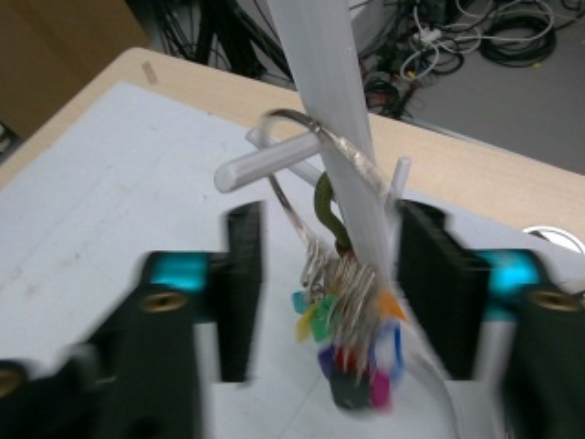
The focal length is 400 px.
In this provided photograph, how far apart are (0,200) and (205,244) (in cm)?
31.3

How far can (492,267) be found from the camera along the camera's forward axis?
0.074 meters

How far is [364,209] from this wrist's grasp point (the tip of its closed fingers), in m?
0.054

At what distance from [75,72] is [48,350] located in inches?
66.85

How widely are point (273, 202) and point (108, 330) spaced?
1.003ft

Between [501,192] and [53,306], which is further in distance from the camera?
[53,306]

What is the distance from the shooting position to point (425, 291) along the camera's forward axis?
3.54 inches

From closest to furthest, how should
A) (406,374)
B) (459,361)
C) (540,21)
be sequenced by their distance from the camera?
(459,361) → (406,374) → (540,21)

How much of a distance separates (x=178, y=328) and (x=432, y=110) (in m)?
1.296

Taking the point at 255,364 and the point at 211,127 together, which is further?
the point at 211,127

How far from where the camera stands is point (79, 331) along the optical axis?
352 mm

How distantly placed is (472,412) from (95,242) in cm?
36.3

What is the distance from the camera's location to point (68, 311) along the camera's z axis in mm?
367

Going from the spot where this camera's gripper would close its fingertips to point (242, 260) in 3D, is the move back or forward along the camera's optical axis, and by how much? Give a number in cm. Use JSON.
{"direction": "back", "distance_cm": 3.2}

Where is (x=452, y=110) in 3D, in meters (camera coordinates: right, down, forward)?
(0.486, -0.331, 1.205)

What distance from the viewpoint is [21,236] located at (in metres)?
0.441

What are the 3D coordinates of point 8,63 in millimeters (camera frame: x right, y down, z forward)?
(-1092, -601, 1509)

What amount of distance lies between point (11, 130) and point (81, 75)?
0.377 metres

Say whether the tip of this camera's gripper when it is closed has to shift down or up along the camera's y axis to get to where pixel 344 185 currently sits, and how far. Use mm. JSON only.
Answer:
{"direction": "up", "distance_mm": 19}

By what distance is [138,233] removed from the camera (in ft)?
1.294

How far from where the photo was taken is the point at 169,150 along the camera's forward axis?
1.467ft

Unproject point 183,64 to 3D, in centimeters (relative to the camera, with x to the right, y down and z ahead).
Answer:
(-15.5, -22.0, 56.4)

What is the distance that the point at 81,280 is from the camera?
382 mm

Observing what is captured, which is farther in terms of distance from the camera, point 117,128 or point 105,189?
point 117,128

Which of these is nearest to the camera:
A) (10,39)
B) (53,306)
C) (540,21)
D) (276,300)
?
(276,300)

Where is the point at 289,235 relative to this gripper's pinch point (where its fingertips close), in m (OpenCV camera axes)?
(-0.011, 0.007, 0.232)

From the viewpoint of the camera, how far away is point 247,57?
1437 millimetres
